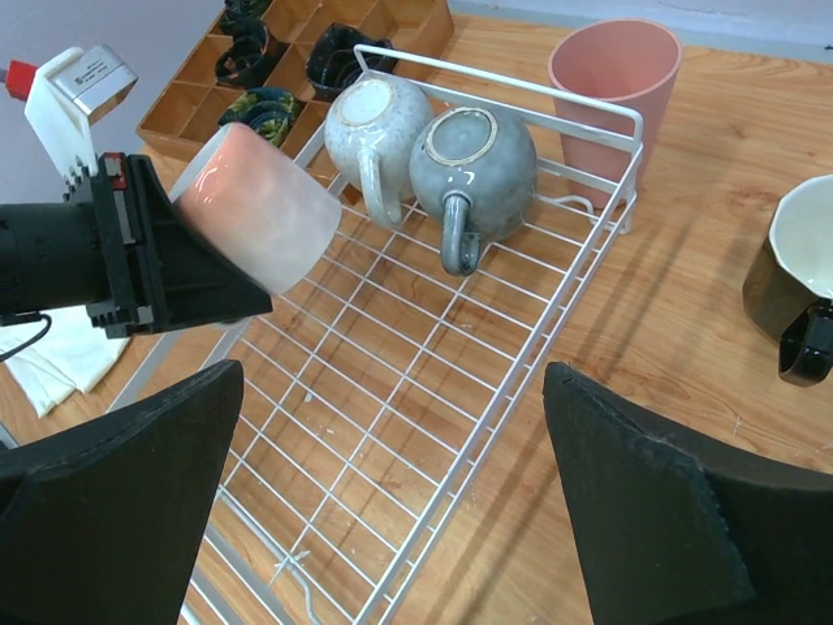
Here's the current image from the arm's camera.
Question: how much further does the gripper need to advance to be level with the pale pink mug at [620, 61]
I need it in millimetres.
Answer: 312 millimetres along the approach axis.

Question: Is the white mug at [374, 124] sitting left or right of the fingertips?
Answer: Looks like left.

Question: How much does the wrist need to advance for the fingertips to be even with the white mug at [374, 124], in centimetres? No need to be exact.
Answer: 29 centimetres more.

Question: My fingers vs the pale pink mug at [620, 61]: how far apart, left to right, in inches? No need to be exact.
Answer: About 7 inches right.

